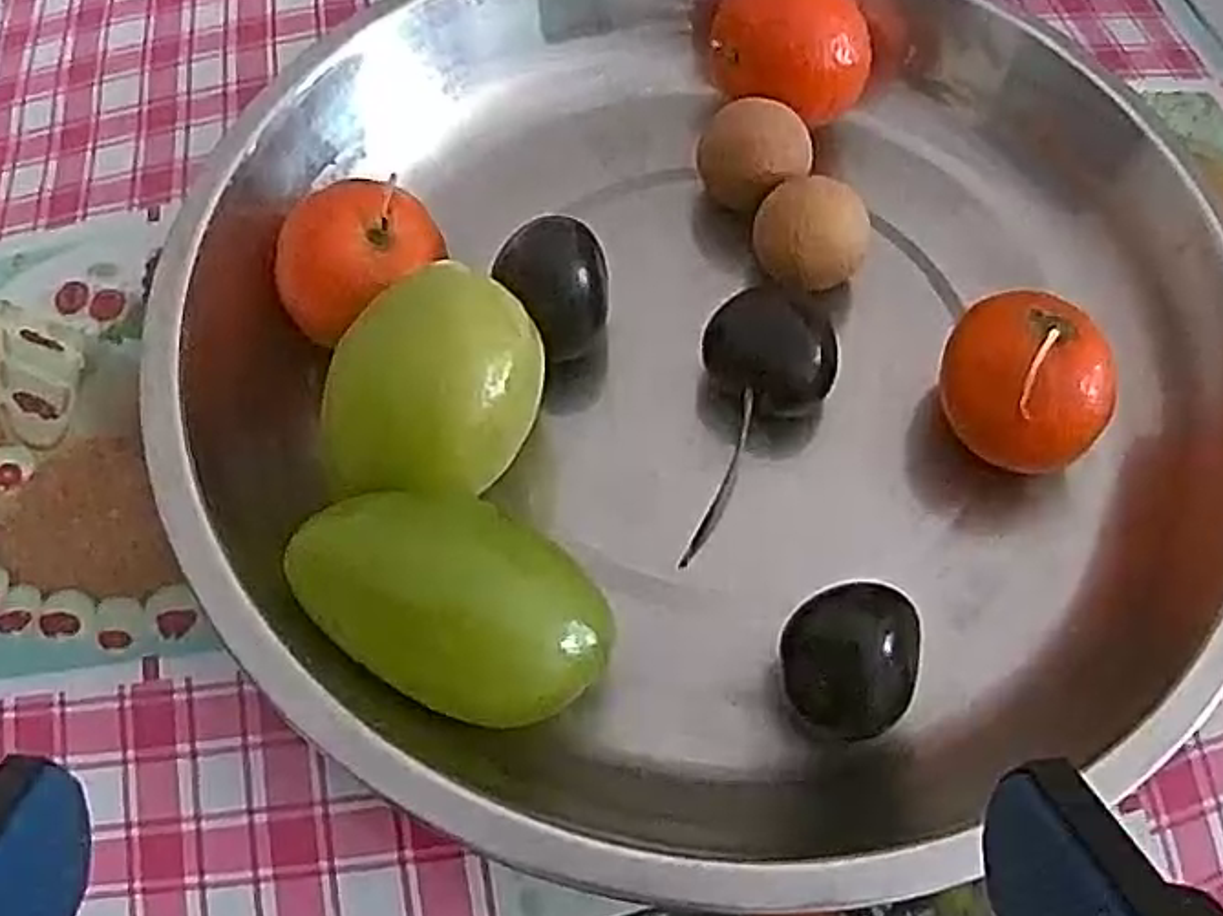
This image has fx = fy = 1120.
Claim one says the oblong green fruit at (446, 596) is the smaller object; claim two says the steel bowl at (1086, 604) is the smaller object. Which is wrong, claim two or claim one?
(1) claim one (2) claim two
2

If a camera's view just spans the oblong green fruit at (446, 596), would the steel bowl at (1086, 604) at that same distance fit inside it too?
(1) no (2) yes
1

